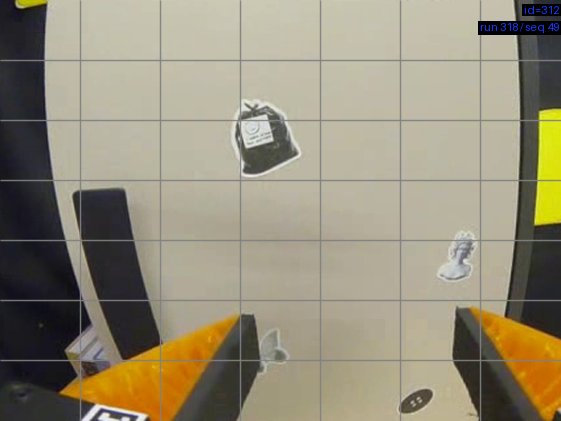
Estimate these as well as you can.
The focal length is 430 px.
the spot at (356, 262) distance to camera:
32.9 cm
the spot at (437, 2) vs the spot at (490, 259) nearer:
the spot at (437, 2)
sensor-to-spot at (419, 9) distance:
27.8 cm
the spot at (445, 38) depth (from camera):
28.9 cm
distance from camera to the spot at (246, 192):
29.2 cm
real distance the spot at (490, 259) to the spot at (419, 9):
25.7 cm
